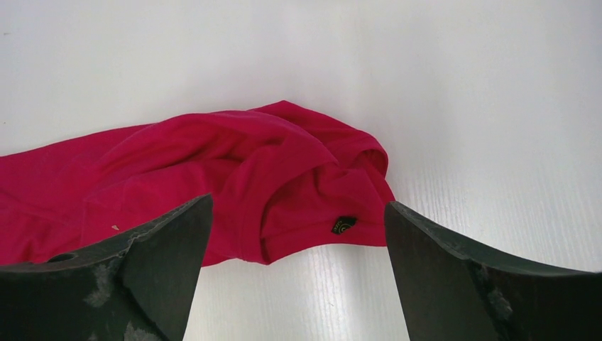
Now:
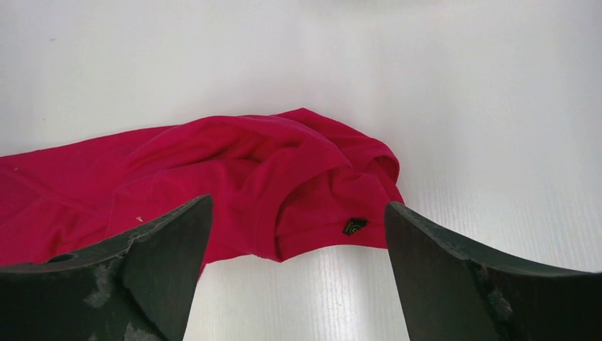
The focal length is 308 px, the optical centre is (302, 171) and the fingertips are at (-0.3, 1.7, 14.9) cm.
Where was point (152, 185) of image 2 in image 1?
[124, 192]
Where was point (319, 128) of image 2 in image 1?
[301, 122]
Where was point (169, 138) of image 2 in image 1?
[142, 139]
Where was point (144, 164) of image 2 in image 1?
[117, 168]
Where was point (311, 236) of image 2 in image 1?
[298, 237]
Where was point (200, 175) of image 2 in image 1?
[176, 178]
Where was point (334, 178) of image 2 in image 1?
[320, 176]
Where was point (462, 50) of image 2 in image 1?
[449, 31]
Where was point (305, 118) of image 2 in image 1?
[286, 111]
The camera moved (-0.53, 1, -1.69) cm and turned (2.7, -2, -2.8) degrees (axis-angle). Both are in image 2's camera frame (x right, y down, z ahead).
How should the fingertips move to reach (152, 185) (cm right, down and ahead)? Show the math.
Match in image 1: (124, 192)
Lens distortion: small
Without the rotation = (124, 192) rotated by (-2.7, 2, 2.8) degrees = (136, 198)
Shift in x = 136 - 152 = -16 px
Pixels from centre = 136 - 302 = -166 px
Depth = (focal length × move right - pixels from centre × move ahead) / shift = (308 × (-0.53) - (-166) × (-1.69)) / (-16) = (-163.24 - 280.54) / (-16) = -443.78 / (-16) = 27.7 cm
Right of the camera ≈ -13.7 cm
Down from the camera ≈ 1.3 cm
Offset = (right, down, depth) - fingertips = (-13.7, 1.3, 27.7) - (-0.3, 1.7, 14.9) = (-13.4, -0.4, 12.8) cm
Between the fingers? no
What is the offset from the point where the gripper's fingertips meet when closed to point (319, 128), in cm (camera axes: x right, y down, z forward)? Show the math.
Match in image 1: (301, 122)
Lens distortion: small
Without the rotation = (301, 122) rotated by (-2.7, 2, 2.8) degrees = (314, 137)
Shift in y = 137 - 128 = 9 px, too small to triangulate
Depth by eye ≈ 30.4 cm
Right of the camera = (x - centre x) × depth / focal length = (319 - 302) × 30.4 / 308 = 1.7 cm
Down from the camera = (y - centre y) × depth / focal length = (128 - 171) × 30.4 / 308 = -4.2 cm
Offset = (right, down, depth) - fingertips = (1.7, -4.2, 30.4) - (-0.3, 1.7, 14.9) = (2.0, -5.9, 15.5) cm
Between the fingers? no
